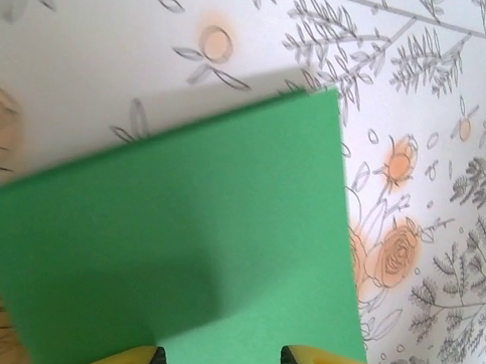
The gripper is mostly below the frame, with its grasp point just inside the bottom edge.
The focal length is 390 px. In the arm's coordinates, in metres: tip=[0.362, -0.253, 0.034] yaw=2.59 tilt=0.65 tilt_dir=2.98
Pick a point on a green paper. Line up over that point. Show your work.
Green paper: at (194, 240)
Spot straight below the gripper: (194, 338)
Error right in the image ~ -0.001 m
Error up in the image ~ 0.028 m
Image right, in the arm's axes = (cos(yaw), sin(yaw)) = (cos(2.59), sin(2.59)) = (-0.852, 0.524)
Image up, in the arm's axes = (-sin(yaw), cos(yaw)) = (-0.524, -0.852)
Move = error right * image right + error up * image up = -0.001 * (-0.852, 0.524) + 0.028 * (-0.524, -0.852) = (-0.014, -0.024) m
New position = tip + move = (0.362, -0.253) + (-0.014, -0.024) = (0.348, -0.277) m
Distance to move = sqrt((-0.014)**2 + (-0.024)**2) = 0.028 m
Lined up to begin with (within 0.02 m)? 0.028 >= 0.02, so no
